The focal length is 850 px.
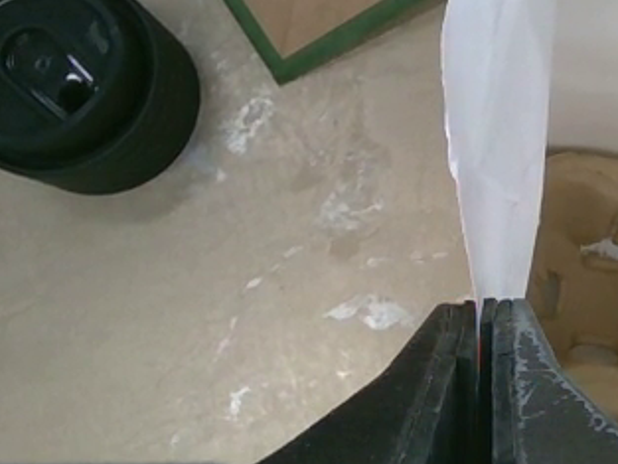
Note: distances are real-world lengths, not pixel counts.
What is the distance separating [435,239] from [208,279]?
105mm

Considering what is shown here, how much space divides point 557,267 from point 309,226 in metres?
0.117

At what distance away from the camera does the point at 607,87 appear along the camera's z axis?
26.4 centimetres

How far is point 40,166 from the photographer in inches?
14.81

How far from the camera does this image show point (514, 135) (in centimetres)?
14.5

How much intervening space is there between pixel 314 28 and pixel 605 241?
0.549 feet

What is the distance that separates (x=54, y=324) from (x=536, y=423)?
36.2 cm

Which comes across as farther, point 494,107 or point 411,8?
point 411,8

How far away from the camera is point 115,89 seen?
1.189 ft

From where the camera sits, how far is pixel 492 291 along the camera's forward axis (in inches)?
5.22

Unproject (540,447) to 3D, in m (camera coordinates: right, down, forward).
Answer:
(0.022, 0.021, 0.081)

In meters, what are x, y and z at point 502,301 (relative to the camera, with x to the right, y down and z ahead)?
(0.030, 0.011, 0.131)

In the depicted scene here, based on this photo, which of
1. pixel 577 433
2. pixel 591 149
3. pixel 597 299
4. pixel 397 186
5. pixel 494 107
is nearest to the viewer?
pixel 577 433

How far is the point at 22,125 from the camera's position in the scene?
0.370 m

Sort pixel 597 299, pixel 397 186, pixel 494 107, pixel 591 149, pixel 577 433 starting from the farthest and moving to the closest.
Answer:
pixel 397 186 > pixel 597 299 > pixel 591 149 > pixel 494 107 > pixel 577 433

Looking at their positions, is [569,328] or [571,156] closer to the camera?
[571,156]

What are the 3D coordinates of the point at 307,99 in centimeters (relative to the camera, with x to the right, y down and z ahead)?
(0.1, -6.3, 41.6)

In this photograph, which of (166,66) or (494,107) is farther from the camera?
(166,66)

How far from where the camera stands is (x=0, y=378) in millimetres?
424

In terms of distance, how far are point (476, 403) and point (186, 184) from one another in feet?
1.033

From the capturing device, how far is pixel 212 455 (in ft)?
1.319

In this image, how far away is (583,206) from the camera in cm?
35.0

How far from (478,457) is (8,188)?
1.182ft
